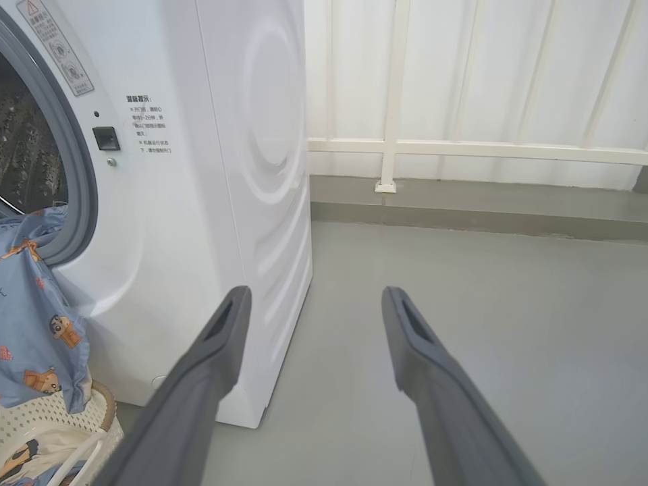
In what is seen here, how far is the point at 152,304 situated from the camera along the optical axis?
0.366 metres

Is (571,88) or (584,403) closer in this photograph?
(584,403)

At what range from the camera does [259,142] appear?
0.392 metres

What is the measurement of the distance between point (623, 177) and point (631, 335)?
670 millimetres

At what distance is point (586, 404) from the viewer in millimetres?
531

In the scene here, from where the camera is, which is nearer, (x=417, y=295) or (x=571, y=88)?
(x=417, y=295)

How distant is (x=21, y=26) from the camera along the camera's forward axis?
242 millimetres

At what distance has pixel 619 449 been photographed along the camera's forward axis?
0.469 meters

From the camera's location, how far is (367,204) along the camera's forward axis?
1.000 metres

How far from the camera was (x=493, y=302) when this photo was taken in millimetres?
736

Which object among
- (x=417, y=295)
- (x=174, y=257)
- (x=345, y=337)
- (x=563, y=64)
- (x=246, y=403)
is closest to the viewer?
(x=174, y=257)

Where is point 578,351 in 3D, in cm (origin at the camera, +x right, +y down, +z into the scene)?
(47.0, 20.1, 62.2)

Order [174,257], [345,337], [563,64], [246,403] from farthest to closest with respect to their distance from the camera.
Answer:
[563,64] → [345,337] → [246,403] → [174,257]

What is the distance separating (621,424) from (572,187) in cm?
82.6

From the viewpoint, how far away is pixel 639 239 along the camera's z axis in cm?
93.0

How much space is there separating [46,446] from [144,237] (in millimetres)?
407

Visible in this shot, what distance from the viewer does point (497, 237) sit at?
3.133ft

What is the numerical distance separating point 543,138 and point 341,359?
0.890 meters

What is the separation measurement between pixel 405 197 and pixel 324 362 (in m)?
0.617

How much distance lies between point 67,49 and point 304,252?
0.504m

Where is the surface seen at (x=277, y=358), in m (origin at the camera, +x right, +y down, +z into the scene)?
(-0.080, 0.199, 0.567)

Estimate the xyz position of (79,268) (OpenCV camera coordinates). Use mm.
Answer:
(-299, 31, 383)

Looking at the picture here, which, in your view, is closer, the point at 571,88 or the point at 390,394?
the point at 390,394
